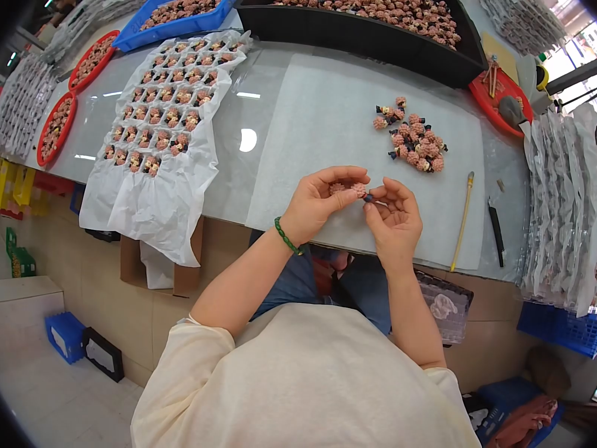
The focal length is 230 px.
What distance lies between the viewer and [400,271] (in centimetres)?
26.9

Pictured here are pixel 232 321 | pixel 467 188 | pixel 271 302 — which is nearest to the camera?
pixel 232 321

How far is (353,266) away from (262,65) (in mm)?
486

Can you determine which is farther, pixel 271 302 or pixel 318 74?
pixel 271 302

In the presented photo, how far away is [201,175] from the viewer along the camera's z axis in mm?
319

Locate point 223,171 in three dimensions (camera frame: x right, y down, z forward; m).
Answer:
(-0.120, -0.083, 0.344)

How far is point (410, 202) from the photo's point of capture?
0.847ft

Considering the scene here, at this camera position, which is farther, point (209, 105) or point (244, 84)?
point (244, 84)

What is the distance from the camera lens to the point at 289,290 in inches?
18.96

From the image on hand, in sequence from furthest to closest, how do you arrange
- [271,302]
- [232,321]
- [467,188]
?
1. [271,302]
2. [467,188]
3. [232,321]

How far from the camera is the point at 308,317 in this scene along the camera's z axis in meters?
0.320

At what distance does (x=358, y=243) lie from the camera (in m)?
0.324

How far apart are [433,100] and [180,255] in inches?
20.51

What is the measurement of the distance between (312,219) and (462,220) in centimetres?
26.0

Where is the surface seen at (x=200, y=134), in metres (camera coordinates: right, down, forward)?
(-0.152, -0.138, 0.313)

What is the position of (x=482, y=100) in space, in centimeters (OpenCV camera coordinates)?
(38.4, -26.0, 31.0)

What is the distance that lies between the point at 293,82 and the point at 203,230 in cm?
87.3

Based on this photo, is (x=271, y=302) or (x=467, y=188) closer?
(x=467, y=188)

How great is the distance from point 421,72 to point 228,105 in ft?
1.262

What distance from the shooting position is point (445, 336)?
0.815 metres

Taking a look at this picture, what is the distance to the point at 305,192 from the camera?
0.898 feet

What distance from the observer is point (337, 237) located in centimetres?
32.4

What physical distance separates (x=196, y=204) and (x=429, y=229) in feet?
1.145
